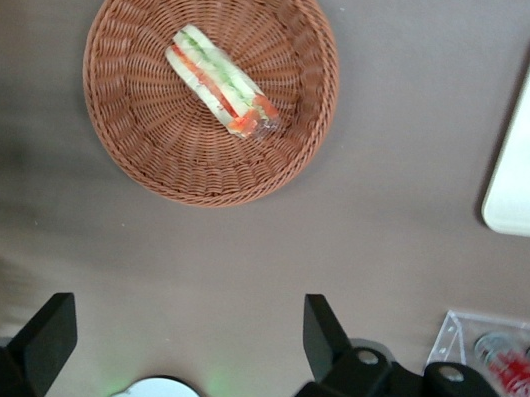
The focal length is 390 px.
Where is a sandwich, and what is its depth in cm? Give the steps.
Position in the image: (221, 95)
Opposite edges: (202, 101), (238, 68)
Size in the image = √((238 - 202)² + (101 - 68)²) = 49 px
Real size ≈ 5.0 cm
Depth = focal length · real size / size in the image = 390 · 5.0 / 49 = 39.8 cm
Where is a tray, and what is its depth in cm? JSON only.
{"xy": [514, 190], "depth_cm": 50.0}
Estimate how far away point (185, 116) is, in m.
0.50
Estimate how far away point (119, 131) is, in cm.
49.3
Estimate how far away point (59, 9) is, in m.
0.48
